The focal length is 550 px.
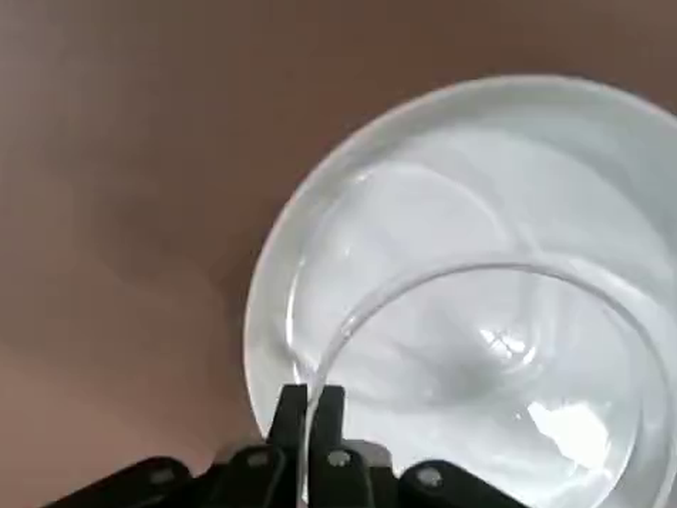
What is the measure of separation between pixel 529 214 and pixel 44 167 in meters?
0.174

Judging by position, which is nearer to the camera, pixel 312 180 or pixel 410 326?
pixel 312 180

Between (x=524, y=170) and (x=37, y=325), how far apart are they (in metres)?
0.188

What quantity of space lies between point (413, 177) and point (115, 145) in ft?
0.344

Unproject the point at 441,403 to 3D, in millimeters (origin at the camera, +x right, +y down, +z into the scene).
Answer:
(39, 57, 212)

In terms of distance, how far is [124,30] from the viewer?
0.184 meters

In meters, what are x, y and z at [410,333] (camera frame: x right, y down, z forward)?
(0.027, 0.030, 0.207)

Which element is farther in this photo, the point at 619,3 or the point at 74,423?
the point at 74,423

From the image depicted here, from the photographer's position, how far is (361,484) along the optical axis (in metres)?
0.102

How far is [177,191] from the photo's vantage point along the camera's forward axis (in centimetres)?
19.7

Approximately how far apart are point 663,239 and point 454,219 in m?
0.079

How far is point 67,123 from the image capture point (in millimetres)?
191

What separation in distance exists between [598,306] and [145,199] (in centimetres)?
17.1

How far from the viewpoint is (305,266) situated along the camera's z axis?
7.81 inches

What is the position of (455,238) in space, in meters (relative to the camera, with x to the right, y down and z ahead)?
(0.042, -0.006, 0.200)

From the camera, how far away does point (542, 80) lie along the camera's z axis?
0.175m

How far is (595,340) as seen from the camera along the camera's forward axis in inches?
8.27

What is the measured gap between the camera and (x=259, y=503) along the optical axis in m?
0.097

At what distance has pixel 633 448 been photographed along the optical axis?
222 millimetres

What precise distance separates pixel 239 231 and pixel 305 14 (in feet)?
0.257

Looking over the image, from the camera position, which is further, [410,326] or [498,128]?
[410,326]
